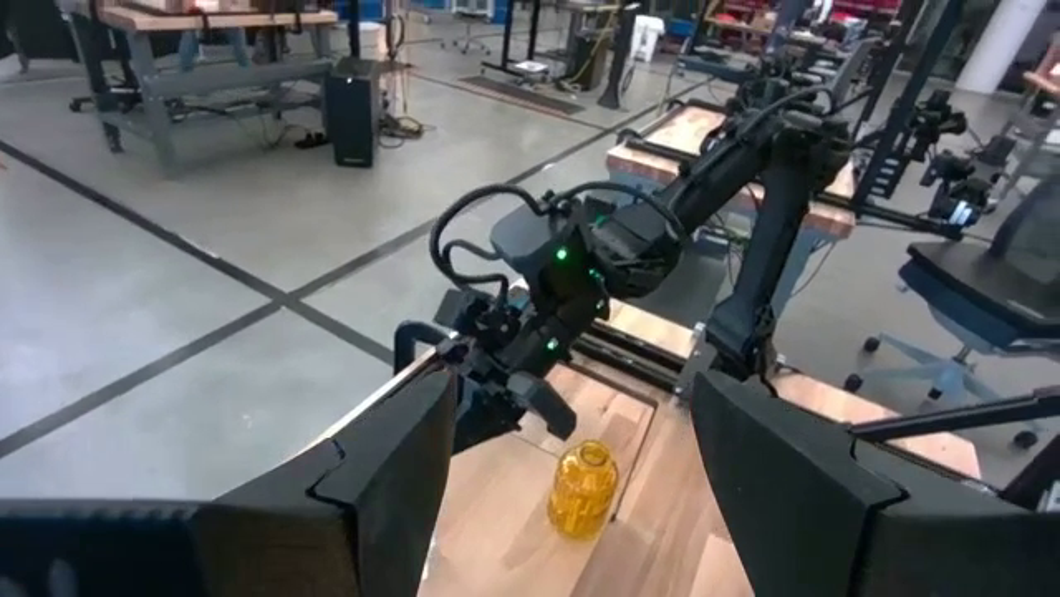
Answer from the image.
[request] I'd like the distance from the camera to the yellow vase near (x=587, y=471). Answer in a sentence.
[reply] In camera coordinates, the yellow vase near (x=587, y=471) has a depth of 20.0 inches.
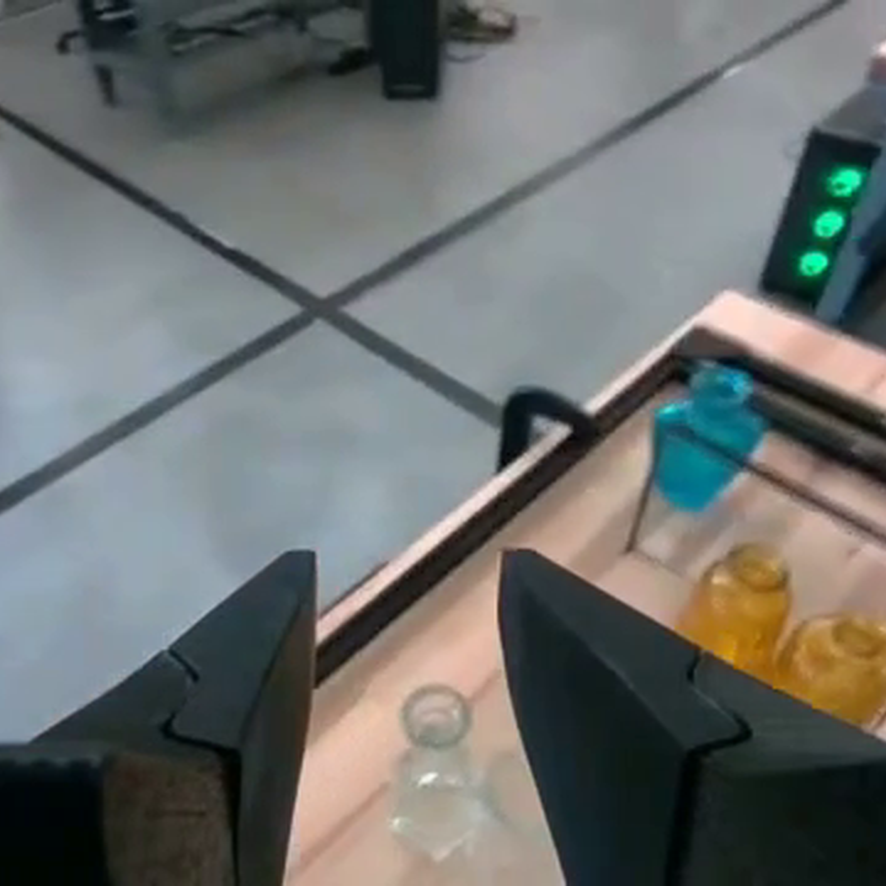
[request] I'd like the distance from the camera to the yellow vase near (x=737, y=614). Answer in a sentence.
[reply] In camera coordinates, the yellow vase near (x=737, y=614) has a depth of 19.5 inches.
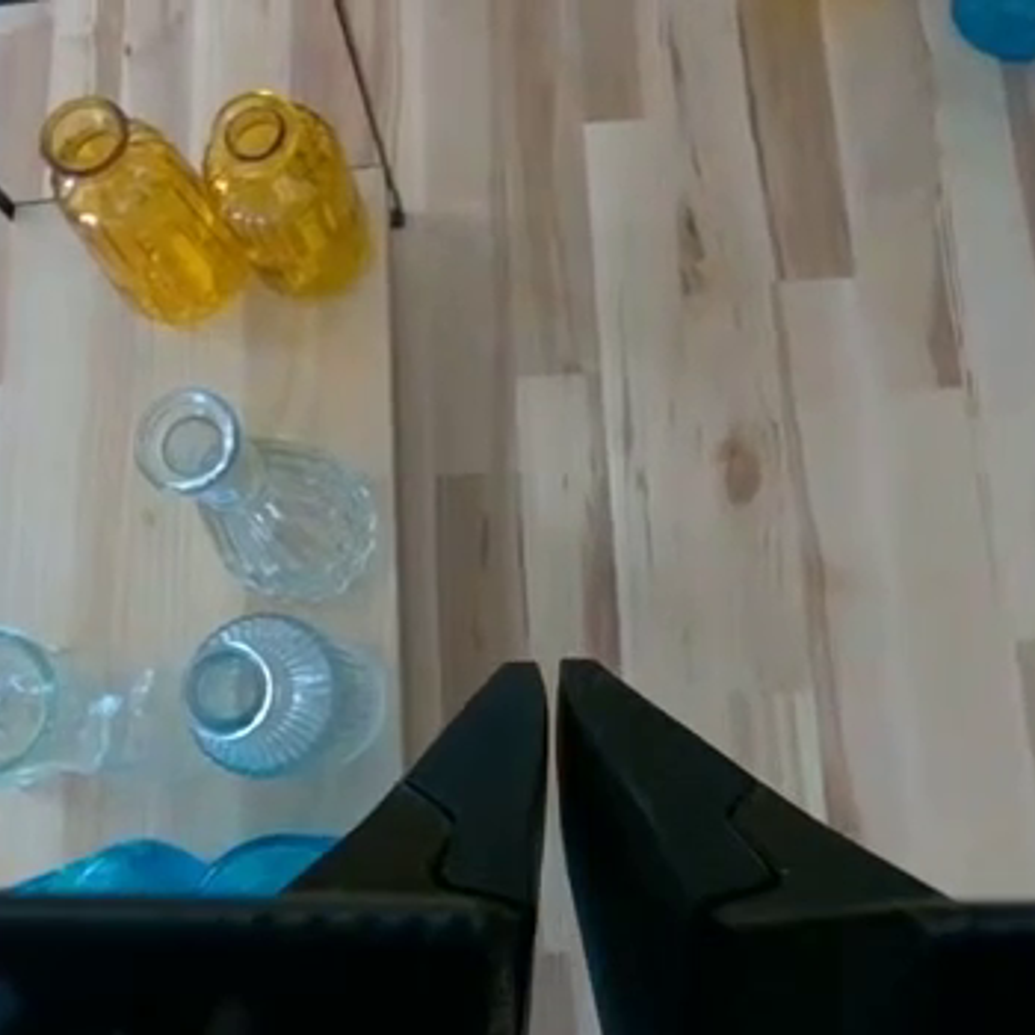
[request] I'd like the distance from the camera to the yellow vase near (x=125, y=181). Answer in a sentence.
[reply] In camera coordinates, the yellow vase near (x=125, y=181) has a depth of 14.9 inches.
